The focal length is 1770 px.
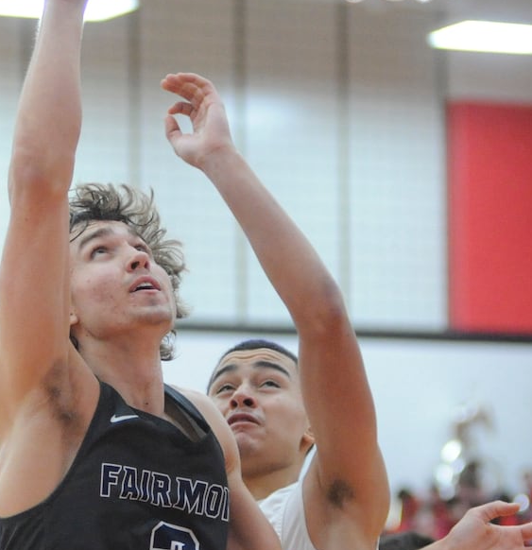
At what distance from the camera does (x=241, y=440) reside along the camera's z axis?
13.8 feet

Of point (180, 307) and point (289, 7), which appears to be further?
point (289, 7)

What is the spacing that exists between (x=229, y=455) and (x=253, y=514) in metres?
0.13

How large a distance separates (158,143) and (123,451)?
15.0 meters

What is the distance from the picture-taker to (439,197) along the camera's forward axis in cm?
1956

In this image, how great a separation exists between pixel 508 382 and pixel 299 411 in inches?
605

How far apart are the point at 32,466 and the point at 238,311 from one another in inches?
597

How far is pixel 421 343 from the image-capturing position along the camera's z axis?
62.1 ft

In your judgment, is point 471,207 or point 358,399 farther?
point 471,207

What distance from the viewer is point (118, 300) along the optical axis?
135 inches

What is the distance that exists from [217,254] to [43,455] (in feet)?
49.7

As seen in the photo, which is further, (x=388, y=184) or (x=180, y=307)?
(x=388, y=184)

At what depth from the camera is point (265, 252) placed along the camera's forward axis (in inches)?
145

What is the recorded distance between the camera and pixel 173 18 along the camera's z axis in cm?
1848

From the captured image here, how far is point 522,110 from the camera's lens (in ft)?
66.4

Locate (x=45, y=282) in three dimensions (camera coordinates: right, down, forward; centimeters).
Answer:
(-39, 1, 317)

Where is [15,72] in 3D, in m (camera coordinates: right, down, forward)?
(-2.50, -2.02, 17.67)

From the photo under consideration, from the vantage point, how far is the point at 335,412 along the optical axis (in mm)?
3687

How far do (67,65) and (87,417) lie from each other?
2.15ft

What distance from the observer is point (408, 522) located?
658 inches

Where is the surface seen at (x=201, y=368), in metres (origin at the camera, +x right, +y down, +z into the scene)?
(-0.64, 0.93, 17.64)
